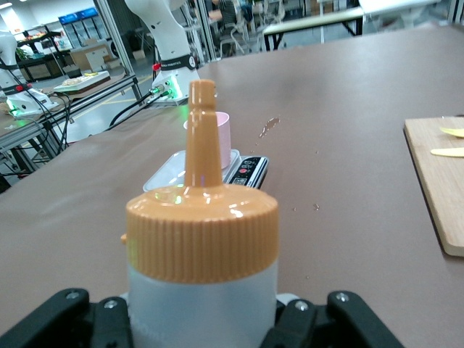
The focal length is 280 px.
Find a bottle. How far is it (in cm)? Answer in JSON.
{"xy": [201, 239], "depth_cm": 7.4}
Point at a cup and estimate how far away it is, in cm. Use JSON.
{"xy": [222, 117], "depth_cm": 46.6}
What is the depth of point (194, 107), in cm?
9.4
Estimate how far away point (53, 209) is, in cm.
56.2
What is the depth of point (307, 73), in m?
1.03
